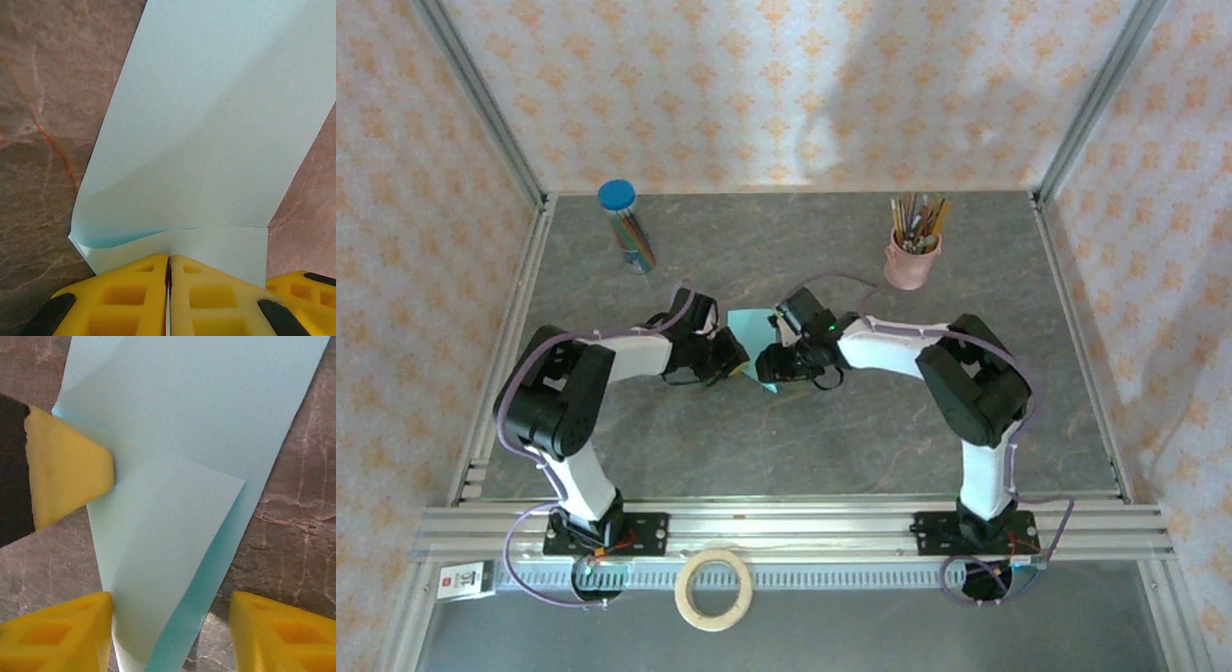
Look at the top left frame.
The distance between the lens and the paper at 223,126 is 9 centimeters.
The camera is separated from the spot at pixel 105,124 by 6 centimeters.
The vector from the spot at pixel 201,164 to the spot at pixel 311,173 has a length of 9 centimeters.
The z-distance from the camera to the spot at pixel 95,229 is 7 centimeters.
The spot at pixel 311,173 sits 15 centimeters from the camera.
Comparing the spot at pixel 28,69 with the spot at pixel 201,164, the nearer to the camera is the spot at pixel 28,69.
